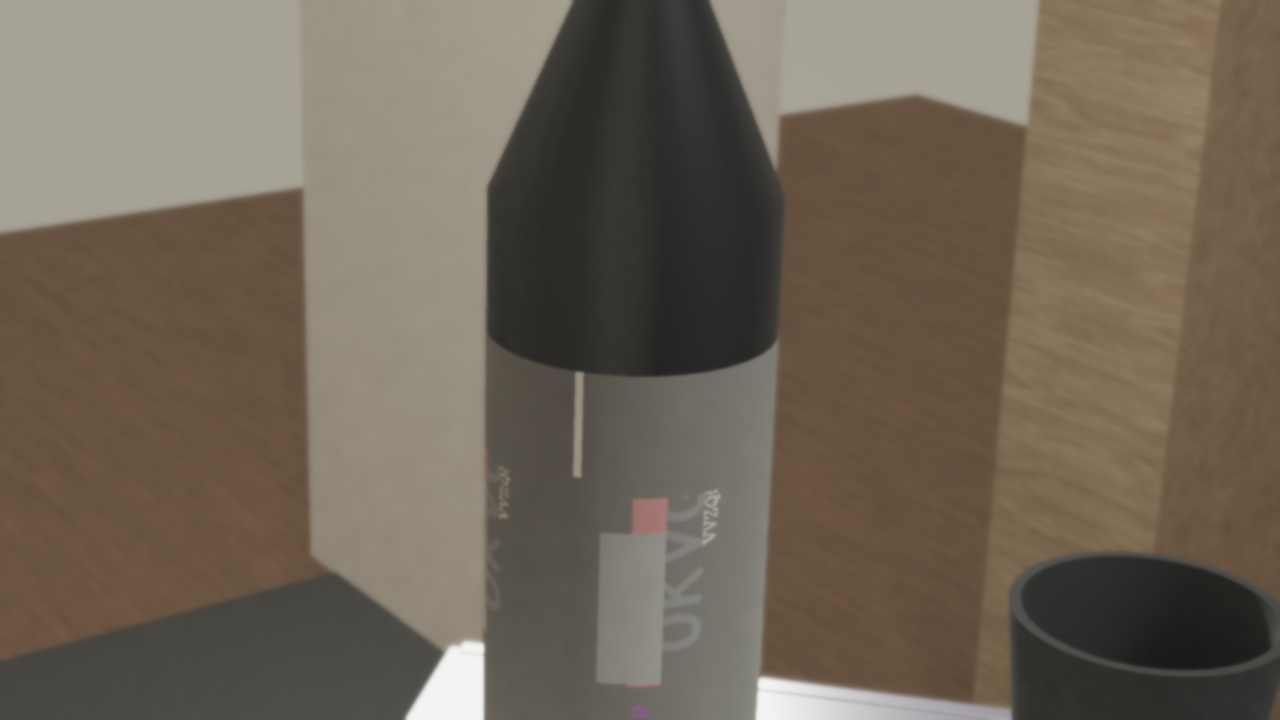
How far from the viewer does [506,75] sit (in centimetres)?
283.4

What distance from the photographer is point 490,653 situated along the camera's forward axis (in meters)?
0.586

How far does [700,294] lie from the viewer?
1.742 ft

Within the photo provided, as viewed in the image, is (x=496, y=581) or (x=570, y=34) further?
(x=496, y=581)

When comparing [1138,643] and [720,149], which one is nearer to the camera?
[720,149]

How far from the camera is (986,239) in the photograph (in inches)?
212.04

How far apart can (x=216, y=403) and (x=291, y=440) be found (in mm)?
243

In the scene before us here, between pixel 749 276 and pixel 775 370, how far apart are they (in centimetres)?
3.6

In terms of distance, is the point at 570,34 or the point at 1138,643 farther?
the point at 1138,643

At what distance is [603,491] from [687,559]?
0.096 ft

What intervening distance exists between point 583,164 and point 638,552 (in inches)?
3.90

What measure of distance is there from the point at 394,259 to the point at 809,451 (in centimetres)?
115.9

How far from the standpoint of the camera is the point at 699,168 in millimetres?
526

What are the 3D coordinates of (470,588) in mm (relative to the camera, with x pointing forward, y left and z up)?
(3154, 243, -328)

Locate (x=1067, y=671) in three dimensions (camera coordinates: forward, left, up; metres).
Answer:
(0.527, -0.103, -0.075)

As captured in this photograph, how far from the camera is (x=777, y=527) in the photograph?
3.729 metres

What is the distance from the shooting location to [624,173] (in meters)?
0.523

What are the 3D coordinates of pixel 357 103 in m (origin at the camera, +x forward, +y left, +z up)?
(3.164, 0.407, 0.369)

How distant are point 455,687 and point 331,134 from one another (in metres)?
2.617

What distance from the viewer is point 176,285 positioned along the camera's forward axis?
4.853m

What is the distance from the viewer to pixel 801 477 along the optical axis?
393.8 cm
